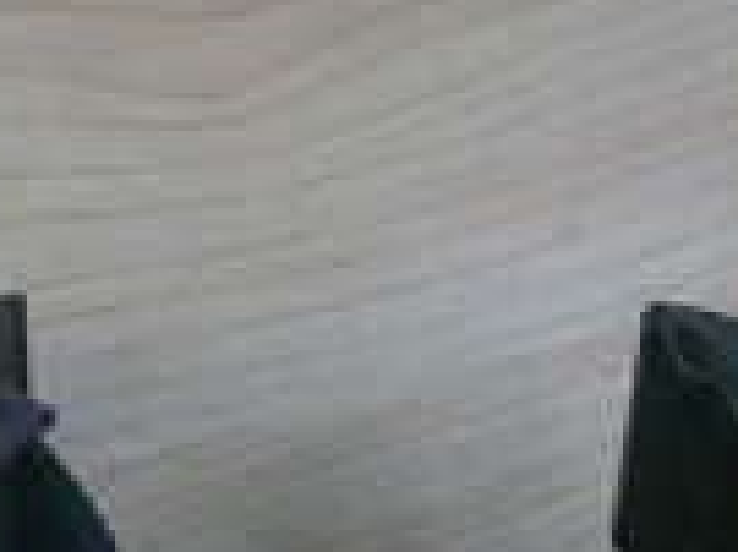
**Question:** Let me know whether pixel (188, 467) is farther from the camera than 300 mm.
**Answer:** no

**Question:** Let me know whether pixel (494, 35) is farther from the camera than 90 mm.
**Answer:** yes

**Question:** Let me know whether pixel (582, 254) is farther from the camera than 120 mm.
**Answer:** yes

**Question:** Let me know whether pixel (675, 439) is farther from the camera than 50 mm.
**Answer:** yes

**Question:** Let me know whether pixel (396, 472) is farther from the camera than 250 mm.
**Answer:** no

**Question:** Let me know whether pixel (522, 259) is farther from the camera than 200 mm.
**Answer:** no

